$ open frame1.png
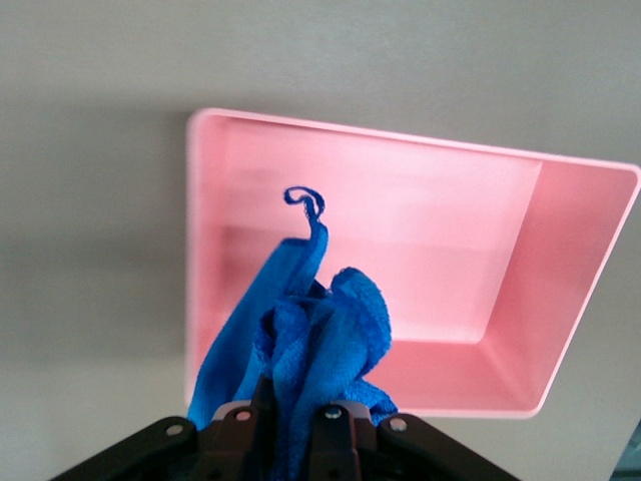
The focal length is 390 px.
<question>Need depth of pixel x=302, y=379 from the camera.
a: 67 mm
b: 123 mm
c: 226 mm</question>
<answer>b</answer>
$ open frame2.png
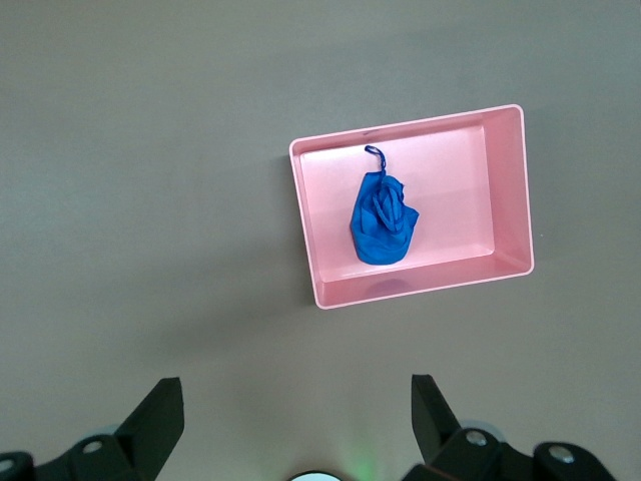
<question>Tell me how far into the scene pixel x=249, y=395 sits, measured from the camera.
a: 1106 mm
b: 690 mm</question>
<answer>b</answer>
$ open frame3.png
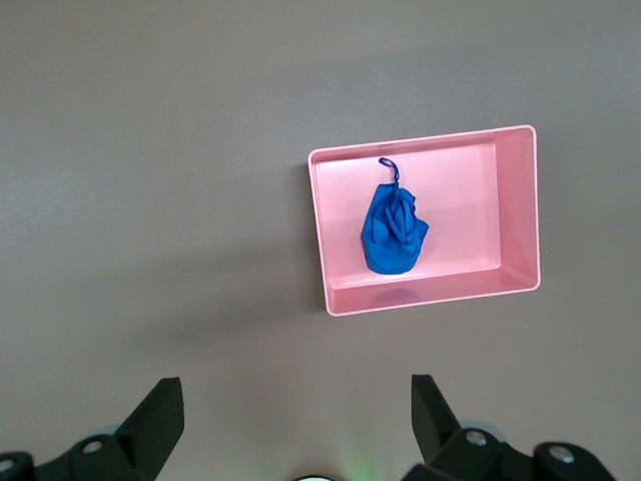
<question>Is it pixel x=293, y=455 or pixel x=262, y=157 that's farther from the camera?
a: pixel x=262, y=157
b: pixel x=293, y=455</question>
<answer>b</answer>
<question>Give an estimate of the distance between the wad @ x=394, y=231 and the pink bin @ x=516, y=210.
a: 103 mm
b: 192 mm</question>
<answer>b</answer>
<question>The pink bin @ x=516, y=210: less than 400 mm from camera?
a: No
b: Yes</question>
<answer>a</answer>
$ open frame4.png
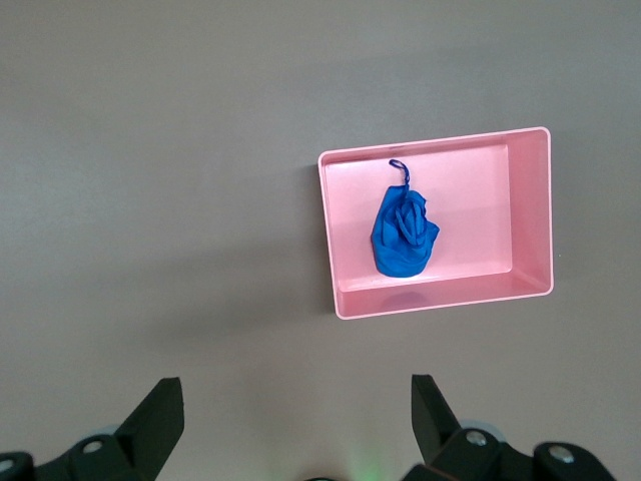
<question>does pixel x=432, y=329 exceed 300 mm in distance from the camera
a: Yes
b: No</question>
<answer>a</answer>
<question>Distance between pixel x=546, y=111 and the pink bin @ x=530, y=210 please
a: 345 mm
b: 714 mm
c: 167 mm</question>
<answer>c</answer>
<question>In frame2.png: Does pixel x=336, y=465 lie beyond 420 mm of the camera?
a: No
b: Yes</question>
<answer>b</answer>
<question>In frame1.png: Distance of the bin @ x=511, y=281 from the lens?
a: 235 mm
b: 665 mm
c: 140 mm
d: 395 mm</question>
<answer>d</answer>
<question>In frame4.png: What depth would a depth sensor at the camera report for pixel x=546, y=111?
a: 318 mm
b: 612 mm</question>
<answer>b</answer>
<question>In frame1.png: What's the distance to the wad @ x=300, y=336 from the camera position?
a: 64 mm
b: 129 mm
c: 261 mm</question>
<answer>b</answer>
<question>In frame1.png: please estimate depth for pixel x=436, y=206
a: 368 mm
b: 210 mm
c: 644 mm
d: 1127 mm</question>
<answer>a</answer>
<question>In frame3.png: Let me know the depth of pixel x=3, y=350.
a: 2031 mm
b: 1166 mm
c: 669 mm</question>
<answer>c</answer>
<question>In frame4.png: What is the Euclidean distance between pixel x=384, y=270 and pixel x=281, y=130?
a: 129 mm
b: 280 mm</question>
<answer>b</answer>
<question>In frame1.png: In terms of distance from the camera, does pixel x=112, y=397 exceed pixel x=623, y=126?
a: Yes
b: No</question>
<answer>a</answer>
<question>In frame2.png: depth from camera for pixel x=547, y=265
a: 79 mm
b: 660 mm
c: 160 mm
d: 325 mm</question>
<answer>b</answer>
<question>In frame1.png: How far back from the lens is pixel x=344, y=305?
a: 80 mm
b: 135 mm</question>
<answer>b</answer>
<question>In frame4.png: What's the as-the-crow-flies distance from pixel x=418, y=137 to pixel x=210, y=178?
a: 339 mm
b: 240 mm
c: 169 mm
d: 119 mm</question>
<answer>a</answer>
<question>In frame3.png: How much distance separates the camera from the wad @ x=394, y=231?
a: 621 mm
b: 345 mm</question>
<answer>a</answer>
